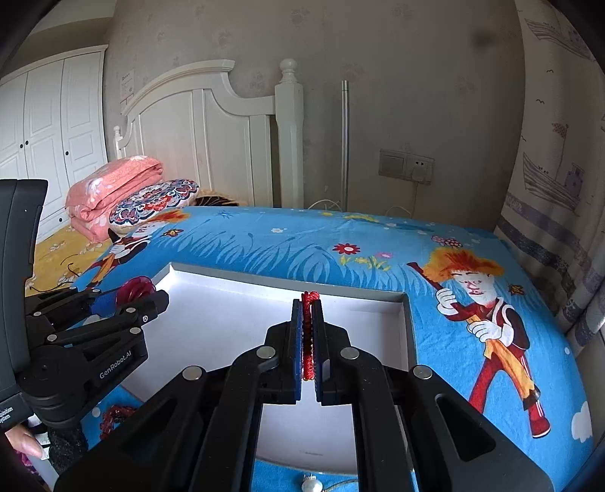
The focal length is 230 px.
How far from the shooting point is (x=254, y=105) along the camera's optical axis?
704 mm

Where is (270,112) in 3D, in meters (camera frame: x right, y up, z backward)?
(-0.116, 0.470, -0.694)

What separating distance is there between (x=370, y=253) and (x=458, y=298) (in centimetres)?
14.9

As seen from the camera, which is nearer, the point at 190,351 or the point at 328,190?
the point at 190,351

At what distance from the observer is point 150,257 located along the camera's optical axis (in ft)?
1.118

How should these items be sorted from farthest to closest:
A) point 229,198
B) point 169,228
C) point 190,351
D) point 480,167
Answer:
point 229,198
point 480,167
point 169,228
point 190,351

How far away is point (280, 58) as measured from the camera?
24.44 inches

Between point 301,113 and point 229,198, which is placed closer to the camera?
point 301,113

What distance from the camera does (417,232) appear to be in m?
0.397

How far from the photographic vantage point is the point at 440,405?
0.047 metres

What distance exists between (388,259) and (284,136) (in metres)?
0.574

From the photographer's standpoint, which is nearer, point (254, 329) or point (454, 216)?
point (254, 329)

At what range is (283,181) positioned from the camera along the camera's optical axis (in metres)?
0.789

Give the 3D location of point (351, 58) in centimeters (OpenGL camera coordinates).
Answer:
(14.8, 60.5, -54.3)

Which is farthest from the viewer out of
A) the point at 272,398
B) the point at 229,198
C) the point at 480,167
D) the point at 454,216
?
the point at 229,198

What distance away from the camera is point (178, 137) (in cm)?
92.2

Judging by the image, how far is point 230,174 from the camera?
89.6 cm

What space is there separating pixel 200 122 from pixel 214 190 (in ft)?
1.056

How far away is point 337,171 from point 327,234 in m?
0.444

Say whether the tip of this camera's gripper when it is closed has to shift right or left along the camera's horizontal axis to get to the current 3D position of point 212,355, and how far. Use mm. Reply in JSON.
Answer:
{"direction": "left", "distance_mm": 88}

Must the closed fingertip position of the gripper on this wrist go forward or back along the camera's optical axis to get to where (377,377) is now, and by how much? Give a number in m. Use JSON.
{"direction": "back", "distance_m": 0.071}

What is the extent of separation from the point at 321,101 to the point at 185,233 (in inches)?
23.44

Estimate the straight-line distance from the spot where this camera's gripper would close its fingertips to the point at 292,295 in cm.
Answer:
11.8

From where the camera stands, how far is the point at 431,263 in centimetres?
31.6

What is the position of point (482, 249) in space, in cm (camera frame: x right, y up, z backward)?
(33.9, 0.2, -34.8)

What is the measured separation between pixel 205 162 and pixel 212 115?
0.708ft

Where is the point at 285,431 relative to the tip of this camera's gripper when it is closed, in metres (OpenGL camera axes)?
(-0.015, -0.099, -0.006)
